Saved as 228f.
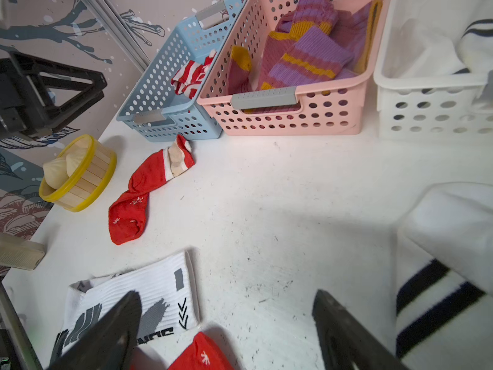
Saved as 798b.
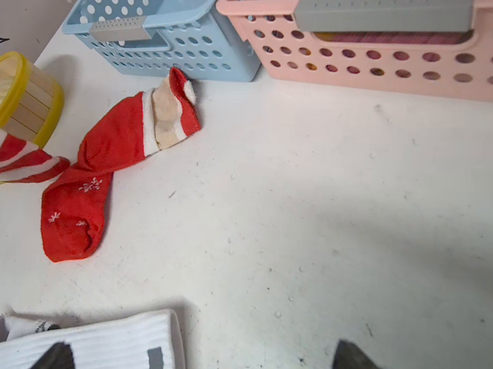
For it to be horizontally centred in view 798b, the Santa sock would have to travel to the right.
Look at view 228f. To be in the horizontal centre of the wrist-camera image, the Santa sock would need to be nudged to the right.
